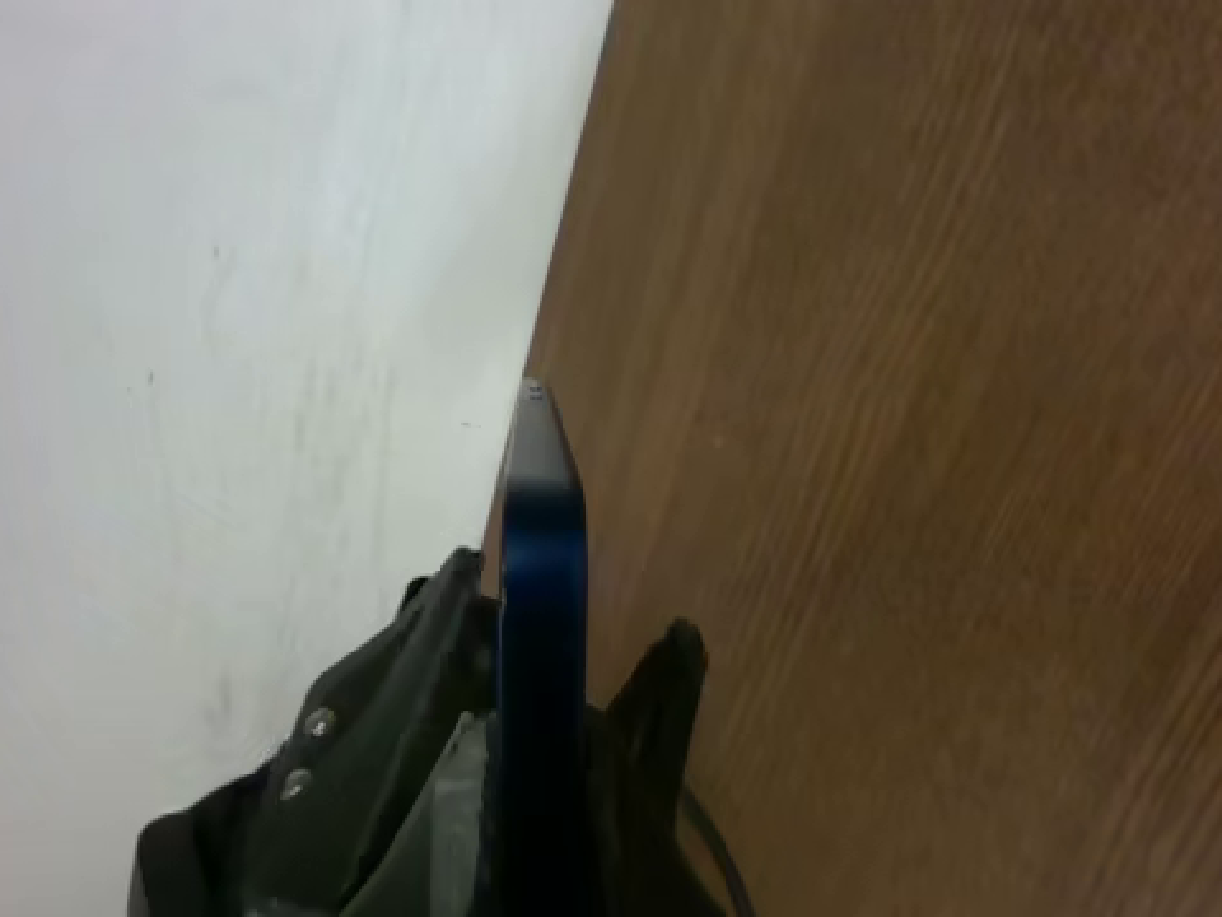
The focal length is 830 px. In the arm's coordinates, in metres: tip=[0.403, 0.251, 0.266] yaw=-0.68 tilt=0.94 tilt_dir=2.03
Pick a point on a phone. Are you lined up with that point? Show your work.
Phone: pixel (540, 561)
Going straight down, the gripper lands at: (1220, 521)
Offset right in the image ≈ 0.014 m (measured parallel to the ground, though from here the point appears left of the landing spot)
Offset up in the image ≈ 0.027 m (measured parallel to the ground, though from here the point appears below the landing spot)
Image right, in the arm's axes = (cos(yaw), sin(yaw)) = (cos(-0.68), sin(-0.68)) = (0.778, -0.629)
Image up, in the arm's axes = (-sin(yaw), cos(yaw)) = (0.629, 0.778)
Move = offset right · image right + offset up · image up = 0.014 · (0.778, -0.629) + 0.027 · (0.629, 0.778) = (0.028, 0.012) m
New position = tip + move = (0.403, 0.251) + (0.028, 0.012) = (0.431, 0.263) m
Distance to move = √(0.028² + 0.012²) = 0.030 m
Lined up (within 0.02 m)? 0.030 ≥ 0.02, so no
